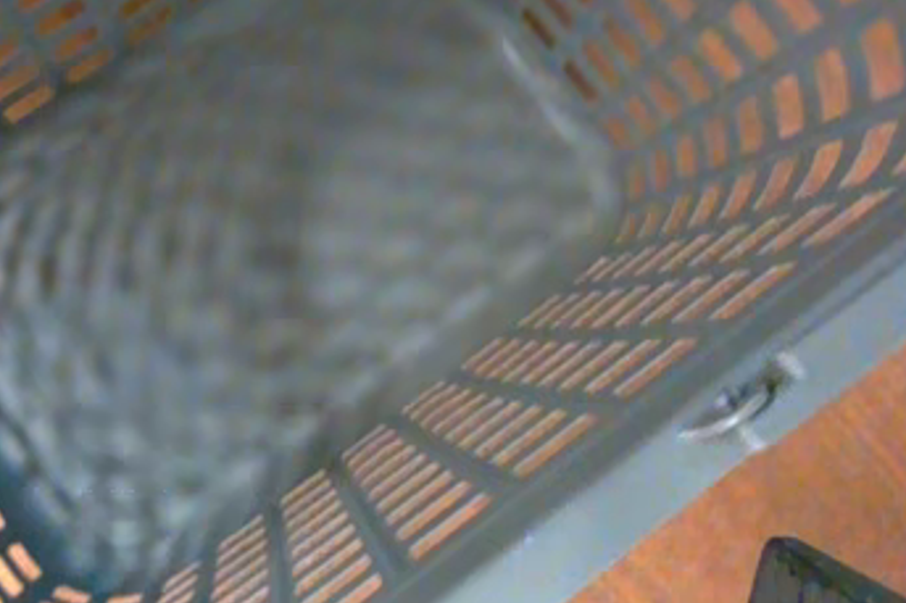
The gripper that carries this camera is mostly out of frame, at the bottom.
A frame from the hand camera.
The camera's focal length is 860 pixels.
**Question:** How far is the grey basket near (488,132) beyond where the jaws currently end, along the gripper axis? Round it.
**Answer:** 15 inches

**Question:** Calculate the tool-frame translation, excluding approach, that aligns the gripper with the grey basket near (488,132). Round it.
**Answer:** 3 inches right; 2 inches down

